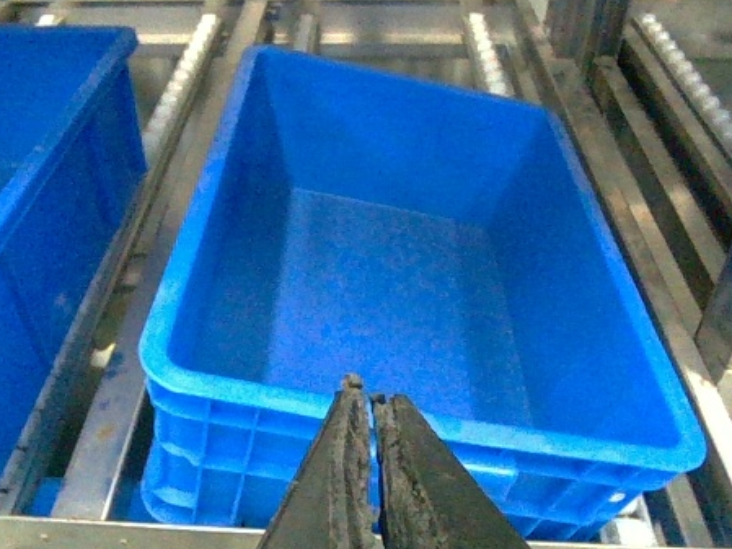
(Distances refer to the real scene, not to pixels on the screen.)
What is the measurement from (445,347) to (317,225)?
213 millimetres

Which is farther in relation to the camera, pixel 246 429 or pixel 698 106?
pixel 698 106

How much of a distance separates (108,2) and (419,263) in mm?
895

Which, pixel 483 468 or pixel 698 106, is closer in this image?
pixel 483 468

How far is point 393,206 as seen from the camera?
30.93 inches

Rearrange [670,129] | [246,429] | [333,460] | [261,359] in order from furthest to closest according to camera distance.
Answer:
[670,129] > [261,359] > [246,429] > [333,460]

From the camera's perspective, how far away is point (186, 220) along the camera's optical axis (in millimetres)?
433

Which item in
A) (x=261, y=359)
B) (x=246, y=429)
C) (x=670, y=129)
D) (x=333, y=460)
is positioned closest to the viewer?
(x=333, y=460)

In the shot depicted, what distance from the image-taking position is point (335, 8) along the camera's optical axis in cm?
121.1

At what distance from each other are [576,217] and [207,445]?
1.219ft

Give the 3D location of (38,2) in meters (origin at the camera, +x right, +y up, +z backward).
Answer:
(-0.628, 0.523, -1.192)

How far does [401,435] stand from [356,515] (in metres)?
0.017

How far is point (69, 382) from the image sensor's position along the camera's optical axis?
52.8 centimetres

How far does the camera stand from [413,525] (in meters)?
0.077

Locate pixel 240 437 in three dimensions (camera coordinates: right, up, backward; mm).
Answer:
(-70, -91, -359)

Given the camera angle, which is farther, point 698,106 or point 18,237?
point 698,106

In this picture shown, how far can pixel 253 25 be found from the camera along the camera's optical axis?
1097 mm

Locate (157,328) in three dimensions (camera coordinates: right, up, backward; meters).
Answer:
(-0.115, -0.030, -0.352)

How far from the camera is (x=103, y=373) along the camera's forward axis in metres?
0.537

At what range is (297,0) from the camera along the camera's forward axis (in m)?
1.207

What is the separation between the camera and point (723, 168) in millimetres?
844

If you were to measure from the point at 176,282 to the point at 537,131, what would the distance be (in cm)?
46.5

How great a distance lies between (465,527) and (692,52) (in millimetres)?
1400
